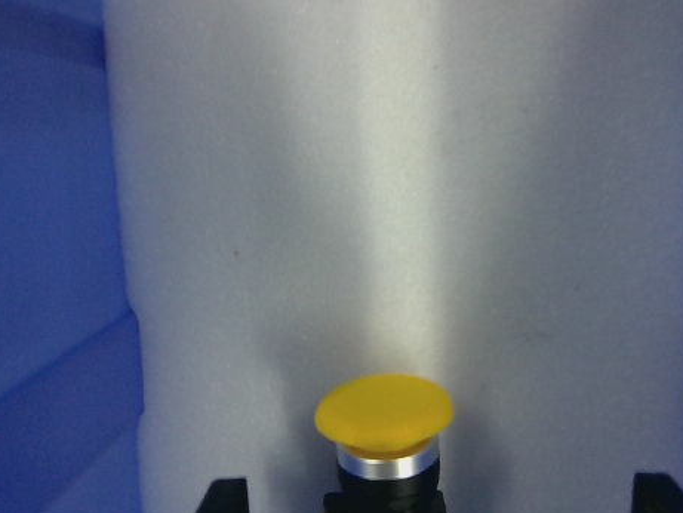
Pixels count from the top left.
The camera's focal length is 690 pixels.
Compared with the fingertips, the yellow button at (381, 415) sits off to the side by 0.5 inches to the left.
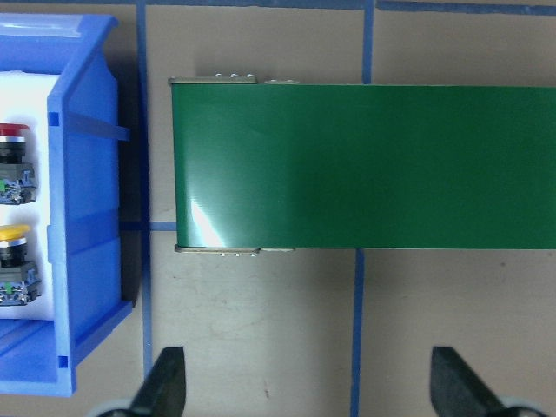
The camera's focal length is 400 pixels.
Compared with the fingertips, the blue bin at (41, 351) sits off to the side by 9.2 inches to the left.
